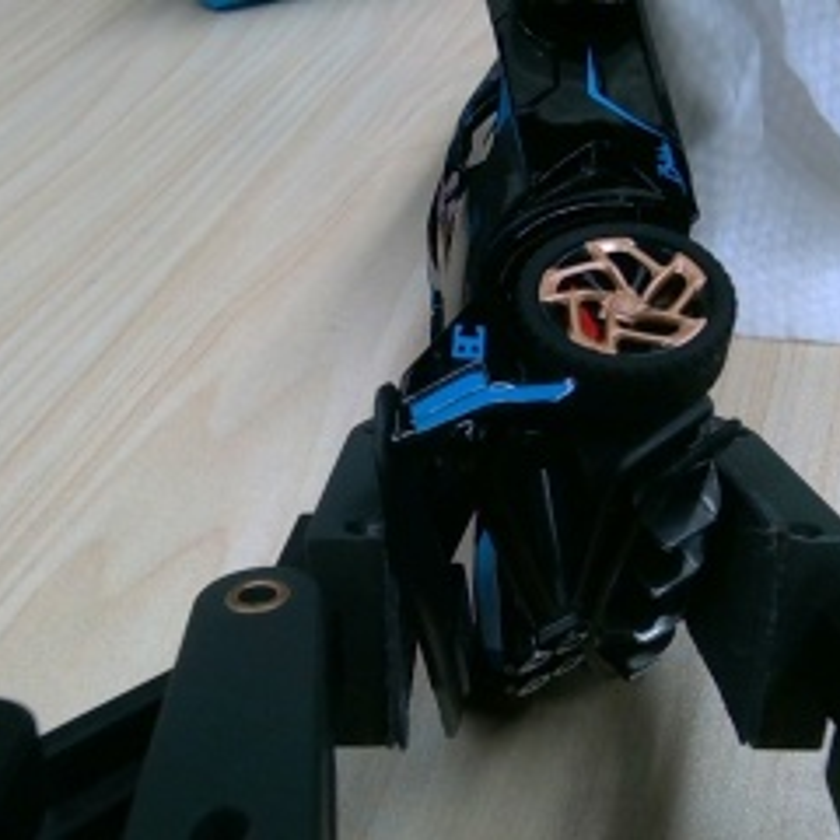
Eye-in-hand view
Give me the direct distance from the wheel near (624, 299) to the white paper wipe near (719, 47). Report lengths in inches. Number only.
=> 2.0
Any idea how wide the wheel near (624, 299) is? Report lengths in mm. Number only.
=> 21
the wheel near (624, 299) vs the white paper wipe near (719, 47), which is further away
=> white paper wipe
